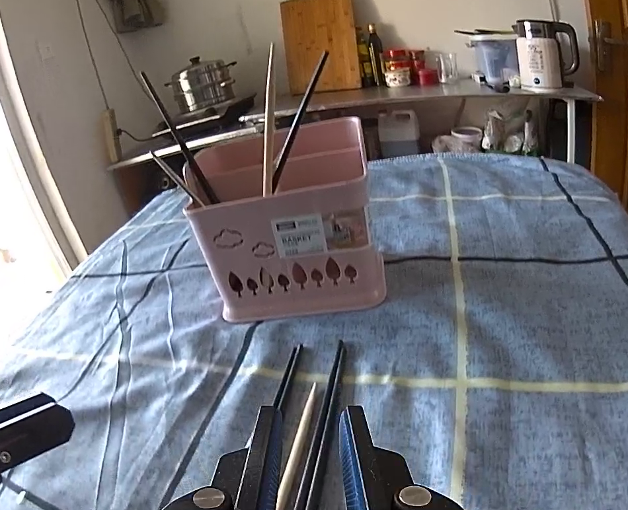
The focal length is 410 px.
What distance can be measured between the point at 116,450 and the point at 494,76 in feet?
5.00

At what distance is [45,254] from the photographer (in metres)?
1.47

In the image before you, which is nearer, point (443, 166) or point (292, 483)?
point (292, 483)

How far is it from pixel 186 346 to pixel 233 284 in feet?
0.22

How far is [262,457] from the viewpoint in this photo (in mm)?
88

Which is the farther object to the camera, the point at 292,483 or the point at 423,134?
the point at 423,134

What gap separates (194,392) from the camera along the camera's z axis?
283 millimetres

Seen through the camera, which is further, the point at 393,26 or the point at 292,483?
the point at 393,26

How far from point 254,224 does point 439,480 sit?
0.22m

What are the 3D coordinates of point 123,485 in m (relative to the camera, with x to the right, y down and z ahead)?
(-0.128, 0.149, 0.216)

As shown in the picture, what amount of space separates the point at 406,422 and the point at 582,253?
0.847 feet

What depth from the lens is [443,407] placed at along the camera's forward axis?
8.97 inches

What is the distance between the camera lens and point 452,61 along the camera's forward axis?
1.41 m

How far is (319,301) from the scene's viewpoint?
1.115ft

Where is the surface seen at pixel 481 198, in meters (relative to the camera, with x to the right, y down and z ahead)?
(0.206, -0.075, 0.473)

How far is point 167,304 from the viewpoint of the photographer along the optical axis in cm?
40.0

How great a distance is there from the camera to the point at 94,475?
8.89 inches

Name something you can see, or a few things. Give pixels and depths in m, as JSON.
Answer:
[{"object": "table", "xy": [575, 337], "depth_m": 0.248}, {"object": "counter", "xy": [377, 99], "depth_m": 1.255}, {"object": "steamer pot", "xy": [201, 86], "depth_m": 1.459}, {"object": "pink utensil basket", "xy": [294, 244], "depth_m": 0.316}]
